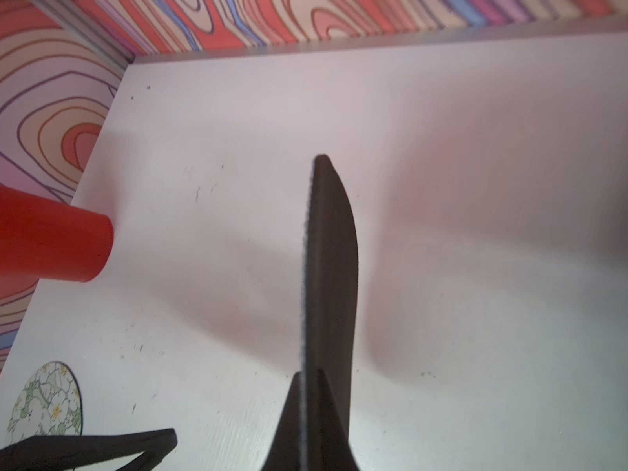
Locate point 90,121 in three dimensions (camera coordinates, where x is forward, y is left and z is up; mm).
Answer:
(529, 448, 214)

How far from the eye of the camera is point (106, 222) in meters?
0.418

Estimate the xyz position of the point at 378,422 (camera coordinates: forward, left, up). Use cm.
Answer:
(21.8, -5.3, -14.4)

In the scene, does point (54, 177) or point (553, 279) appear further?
point (54, 177)

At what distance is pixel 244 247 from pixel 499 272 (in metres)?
0.251

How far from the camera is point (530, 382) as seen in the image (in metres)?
0.189

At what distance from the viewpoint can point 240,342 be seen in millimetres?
282

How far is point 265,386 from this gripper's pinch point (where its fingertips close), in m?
0.194

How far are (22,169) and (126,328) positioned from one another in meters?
0.376

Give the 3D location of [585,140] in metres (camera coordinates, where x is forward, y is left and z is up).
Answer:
(0.213, -0.220, 0.072)

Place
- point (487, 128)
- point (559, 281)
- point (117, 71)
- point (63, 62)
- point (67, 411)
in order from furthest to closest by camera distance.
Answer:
point (117, 71), point (63, 62), point (67, 411), point (487, 128), point (559, 281)

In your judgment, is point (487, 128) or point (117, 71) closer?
point (487, 128)

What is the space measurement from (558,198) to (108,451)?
0.367m

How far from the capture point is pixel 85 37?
0.495m

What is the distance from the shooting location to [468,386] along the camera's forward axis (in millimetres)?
202

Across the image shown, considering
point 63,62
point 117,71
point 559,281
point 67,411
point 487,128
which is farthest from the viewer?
point 117,71

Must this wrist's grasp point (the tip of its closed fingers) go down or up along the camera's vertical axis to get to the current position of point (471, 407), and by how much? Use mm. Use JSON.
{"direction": "down", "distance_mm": 70}

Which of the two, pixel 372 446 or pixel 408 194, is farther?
pixel 408 194

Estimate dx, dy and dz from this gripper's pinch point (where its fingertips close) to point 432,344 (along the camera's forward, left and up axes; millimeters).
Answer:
(122, -97, -33)

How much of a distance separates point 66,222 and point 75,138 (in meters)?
0.249

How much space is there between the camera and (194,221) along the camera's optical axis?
35.0 cm

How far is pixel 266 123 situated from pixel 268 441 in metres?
0.332

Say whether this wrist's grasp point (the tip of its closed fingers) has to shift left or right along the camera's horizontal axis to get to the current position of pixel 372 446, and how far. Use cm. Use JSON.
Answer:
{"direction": "right", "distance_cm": 4.7}

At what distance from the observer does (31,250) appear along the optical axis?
0.342m

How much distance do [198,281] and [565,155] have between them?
38.1cm

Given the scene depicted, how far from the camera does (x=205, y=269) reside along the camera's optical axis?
324 mm

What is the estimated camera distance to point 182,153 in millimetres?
394
